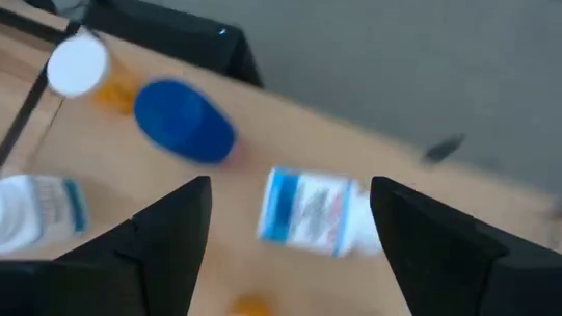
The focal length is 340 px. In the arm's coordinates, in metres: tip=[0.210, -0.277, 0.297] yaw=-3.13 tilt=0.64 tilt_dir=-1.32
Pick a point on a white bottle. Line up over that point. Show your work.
White bottle: at (20, 212)
Where the gripper would land: (311, 205)
Offset right in the picture ≈ -0.180 m
Offset up in the picture ≈ -0.005 m
Picture right, in the arm's axes = (cos(yaw), sin(yaw)) = (cos(-3.13), sin(-3.13)) = (-1.000, -0.012)
Picture up, in the arm's axes = (-sin(yaw), cos(yaw)) = (0.012, -1.000)
Move = offset right × picture right + offset up × picture up = -0.180 × (-1.000, -0.012) + (-0.005) × (0.012, -1.000) = (0.180, 0.007) m
Goal = tip + move = (0.210, -0.277) + (0.180, 0.007) = (0.390, -0.270) m
Length of the move = √(0.180² + 0.007²) = 0.180 m
Already lined up (within 0.02 m)? 0.180 ≥ 0.02, so no
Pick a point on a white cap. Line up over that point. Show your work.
White cap: at (77, 66)
Where the gripper would land: (311, 205)
Offset right in the picture ≈ -0.161 m
Offset up in the picture ≈ 0.097 m
Picture right, in the arm's axes = (cos(yaw), sin(yaw)) = (cos(-3.13), sin(-3.13)) = (-1.000, -0.012)
Picture up, in the arm's axes = (-sin(yaw), cos(yaw)) = (0.012, -1.000)
Move = offset right × picture right + offset up × picture up = -0.161 × (-1.000, -0.012) + 0.097 × (0.012, -1.000) = (0.162, -0.095) m
Goal = tip + move = (0.210, -0.277) + (0.162, -0.095) = (0.372, -0.372) m
Length of the move = √(0.162² + (-0.095)²) = 0.188 m
Already lined up (within 0.02 m)? 0.188 ≥ 0.02, so no
